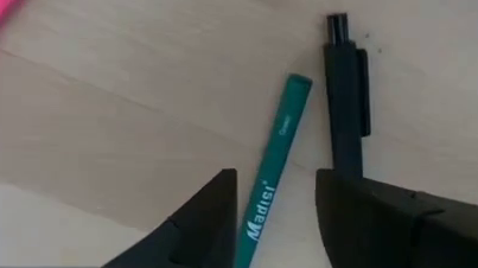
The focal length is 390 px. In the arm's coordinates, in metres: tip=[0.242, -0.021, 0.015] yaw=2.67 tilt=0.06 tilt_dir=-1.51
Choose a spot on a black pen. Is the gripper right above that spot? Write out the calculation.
Black pen: pixel (348, 95)
Going straight down, the gripper lands at: (279, 147)
Error right in the picture ≈ 0.023 m
Error up in the picture ≈ 0.019 m
Picture right, in the arm's axes = (cos(yaw), sin(yaw)) = (cos(2.67), sin(2.67)) = (-0.891, 0.454)
Picture up, in the arm's axes = (-sin(yaw), cos(yaw)) = (-0.454, -0.891)
Move = error right × picture right + error up × picture up = 0.023 × (-0.891, 0.454) + 0.019 × (-0.454, -0.891) = (-0.029, -0.006) m
Goal = tip + move = (0.242, -0.021) + (-0.029, -0.006) = (0.213, -0.027) m
Length of the move = √((-0.029)² + (-0.006)²) = 0.030 m
Lined up (within 0.02 m)? 0.030 ≥ 0.02, so no
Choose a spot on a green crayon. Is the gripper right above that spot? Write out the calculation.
Green crayon: pixel (266, 197)
Going straight down, the gripper lands at: (279, 147)
Error right in the picture ≈ -0.004 m
Error up in the picture ≈ -0.019 m
Picture right, in the arm's axes = (cos(yaw), sin(yaw)) = (cos(2.67), sin(2.67)) = (-0.891, 0.454)
Picture up, in the arm's axes = (-sin(yaw), cos(yaw)) = (-0.454, -0.891)
Move = error right × picture right + error up × picture up = -0.004 × (-0.891, 0.454) + (-0.019) × (-0.454, -0.891) = (0.012, 0.015) m
Goal = tip + move = (0.242, -0.021) + (0.012, 0.015) = (0.254, -0.006) m
Length of the move = √(0.012² + 0.015²) = 0.019 m
Lined up (within 0.02 m)? 0.019 < 0.02, so yes
